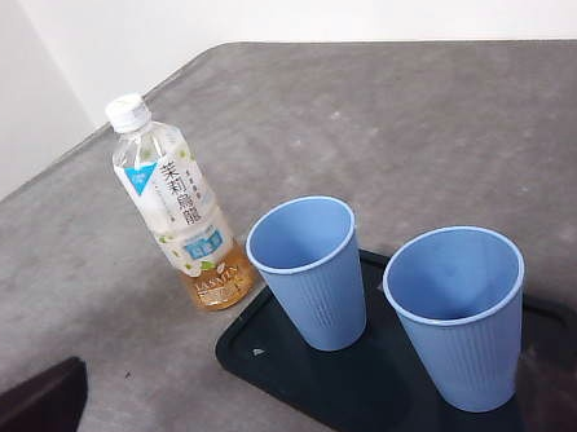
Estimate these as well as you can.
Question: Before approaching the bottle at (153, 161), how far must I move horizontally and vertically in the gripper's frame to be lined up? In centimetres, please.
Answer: 11.4 cm left and 3.9 cm down

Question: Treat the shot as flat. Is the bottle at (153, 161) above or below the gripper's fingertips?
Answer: above

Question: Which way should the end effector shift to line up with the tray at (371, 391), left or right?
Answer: right

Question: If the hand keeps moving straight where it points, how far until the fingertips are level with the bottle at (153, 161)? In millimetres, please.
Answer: roughly 338 mm

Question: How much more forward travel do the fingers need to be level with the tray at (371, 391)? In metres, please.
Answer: roughly 0.257 m

